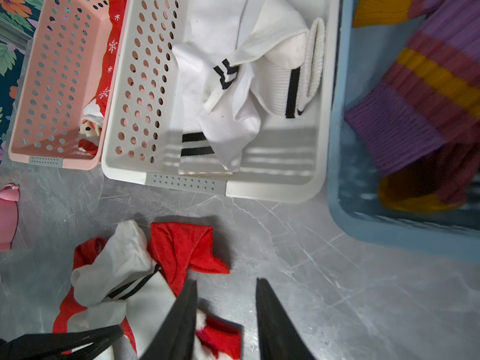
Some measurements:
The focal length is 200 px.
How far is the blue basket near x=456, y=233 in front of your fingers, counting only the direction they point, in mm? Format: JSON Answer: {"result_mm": 13}
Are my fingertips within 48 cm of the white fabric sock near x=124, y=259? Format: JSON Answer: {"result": true}
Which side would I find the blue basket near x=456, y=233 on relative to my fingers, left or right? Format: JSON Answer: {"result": "right"}
